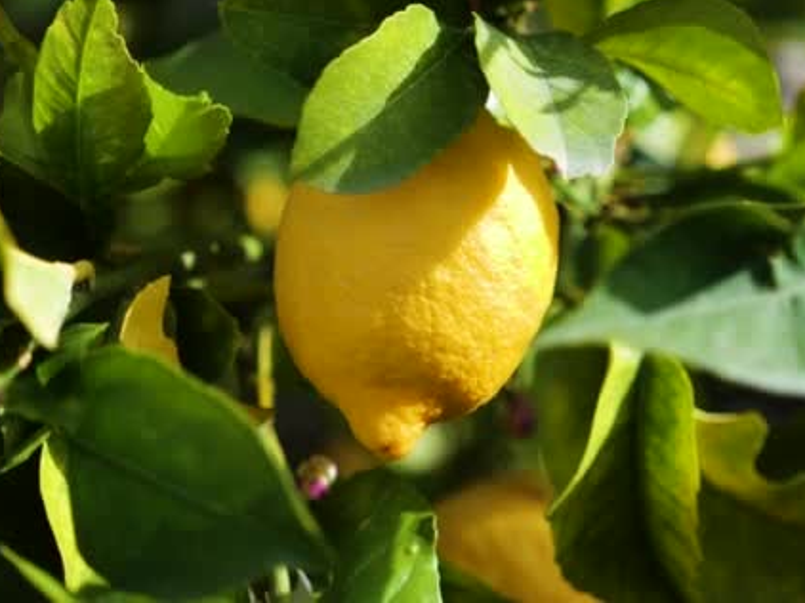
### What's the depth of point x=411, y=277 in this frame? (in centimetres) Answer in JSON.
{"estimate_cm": 51.9}

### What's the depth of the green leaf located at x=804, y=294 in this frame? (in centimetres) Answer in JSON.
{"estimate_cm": 47.0}

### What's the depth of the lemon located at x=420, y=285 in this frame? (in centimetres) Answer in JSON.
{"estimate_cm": 52.0}

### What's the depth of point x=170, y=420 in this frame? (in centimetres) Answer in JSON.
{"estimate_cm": 47.5}

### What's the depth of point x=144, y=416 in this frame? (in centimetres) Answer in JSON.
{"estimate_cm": 48.2}

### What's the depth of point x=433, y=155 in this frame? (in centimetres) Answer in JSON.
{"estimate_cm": 51.4}

